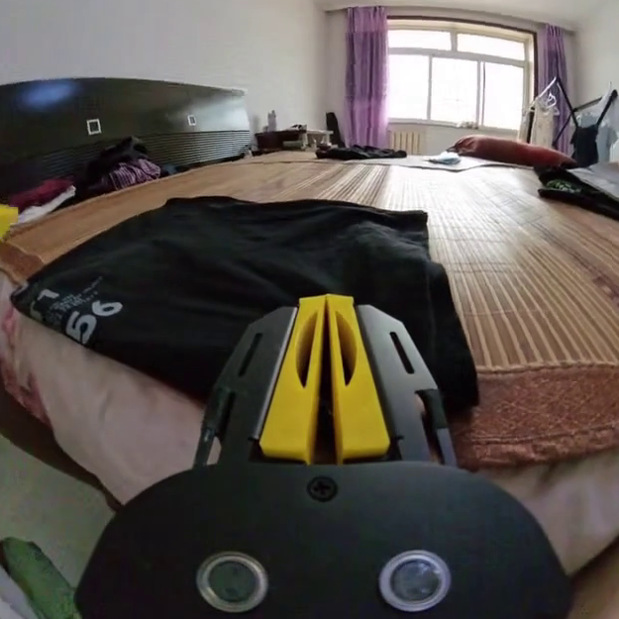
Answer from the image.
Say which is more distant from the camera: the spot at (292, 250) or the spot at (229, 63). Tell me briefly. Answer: I think the spot at (229, 63).
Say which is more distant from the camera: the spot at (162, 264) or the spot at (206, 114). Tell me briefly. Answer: I think the spot at (206, 114).
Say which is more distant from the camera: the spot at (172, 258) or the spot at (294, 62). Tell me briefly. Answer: I think the spot at (294, 62).
